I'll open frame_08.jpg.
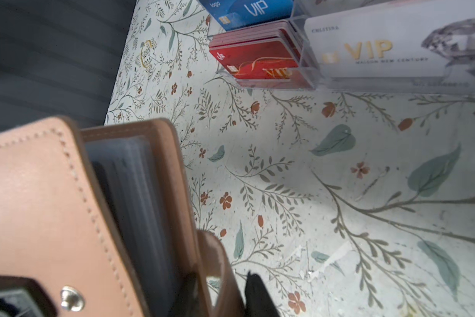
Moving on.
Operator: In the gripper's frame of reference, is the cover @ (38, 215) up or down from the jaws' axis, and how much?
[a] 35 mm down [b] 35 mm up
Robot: b
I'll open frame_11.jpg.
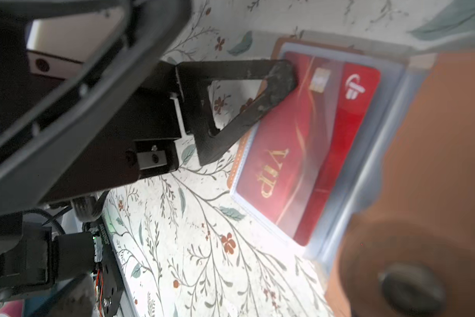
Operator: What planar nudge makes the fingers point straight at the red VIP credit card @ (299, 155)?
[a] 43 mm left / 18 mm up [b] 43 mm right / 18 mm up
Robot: b
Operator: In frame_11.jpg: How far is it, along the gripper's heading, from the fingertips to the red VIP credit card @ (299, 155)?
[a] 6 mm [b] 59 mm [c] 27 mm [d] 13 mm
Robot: b
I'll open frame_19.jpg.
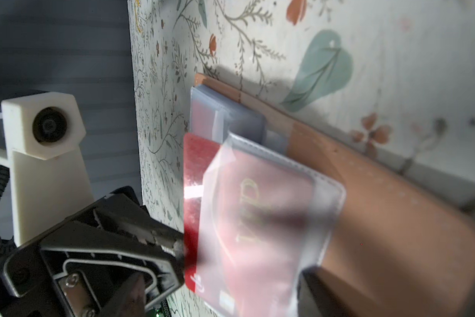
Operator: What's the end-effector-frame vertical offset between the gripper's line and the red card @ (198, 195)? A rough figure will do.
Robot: 15 mm up
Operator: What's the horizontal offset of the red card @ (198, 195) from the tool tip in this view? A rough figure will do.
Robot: 9 mm left
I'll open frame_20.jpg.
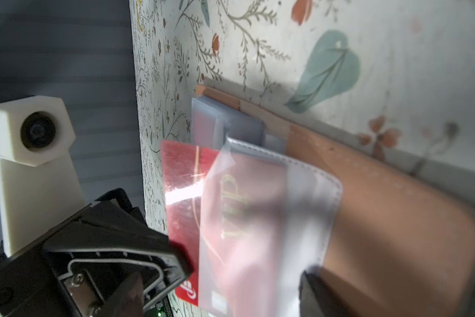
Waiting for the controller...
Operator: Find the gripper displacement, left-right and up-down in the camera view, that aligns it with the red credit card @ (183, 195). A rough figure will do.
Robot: 16 mm left / 15 mm up
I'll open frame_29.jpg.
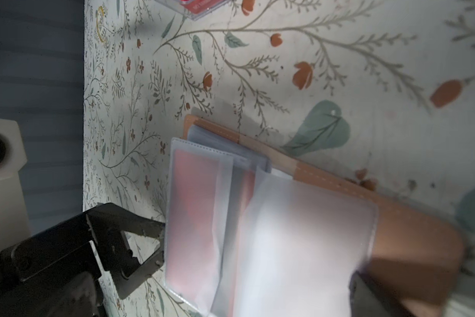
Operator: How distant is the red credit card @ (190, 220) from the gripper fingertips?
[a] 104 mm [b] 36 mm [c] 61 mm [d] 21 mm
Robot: c
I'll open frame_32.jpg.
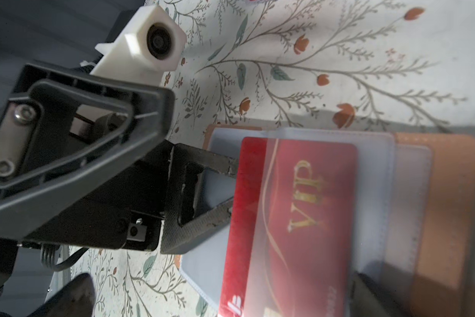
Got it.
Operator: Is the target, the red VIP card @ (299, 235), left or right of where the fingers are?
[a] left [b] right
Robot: b
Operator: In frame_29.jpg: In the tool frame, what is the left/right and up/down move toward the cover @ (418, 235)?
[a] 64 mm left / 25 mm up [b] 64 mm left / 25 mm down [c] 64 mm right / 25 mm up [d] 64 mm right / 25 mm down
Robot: c
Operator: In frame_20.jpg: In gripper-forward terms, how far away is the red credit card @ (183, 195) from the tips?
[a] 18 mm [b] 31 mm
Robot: b
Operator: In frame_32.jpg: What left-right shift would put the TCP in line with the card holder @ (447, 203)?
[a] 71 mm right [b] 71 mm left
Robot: a
